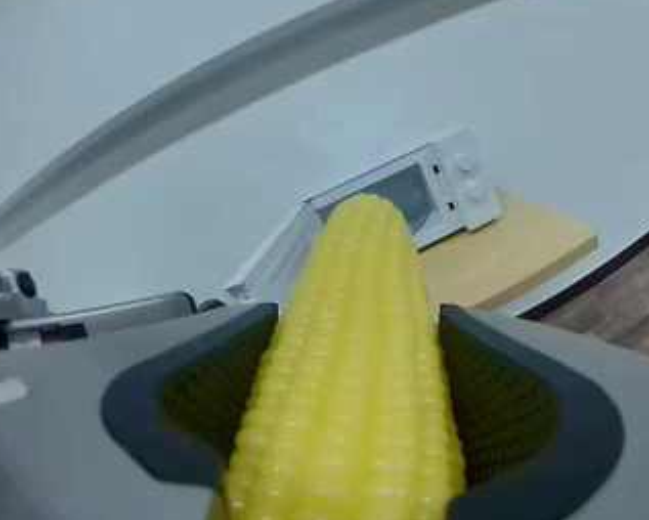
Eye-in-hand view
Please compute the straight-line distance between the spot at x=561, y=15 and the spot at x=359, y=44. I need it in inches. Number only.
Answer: 34.3
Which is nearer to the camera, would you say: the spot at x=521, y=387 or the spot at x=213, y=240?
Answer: spot at x=521, y=387
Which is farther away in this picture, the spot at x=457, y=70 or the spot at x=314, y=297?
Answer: spot at x=457, y=70
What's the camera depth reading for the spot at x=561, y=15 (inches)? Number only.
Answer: 29.3
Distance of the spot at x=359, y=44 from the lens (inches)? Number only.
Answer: 35.3
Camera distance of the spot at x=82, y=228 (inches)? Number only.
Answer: 52.4
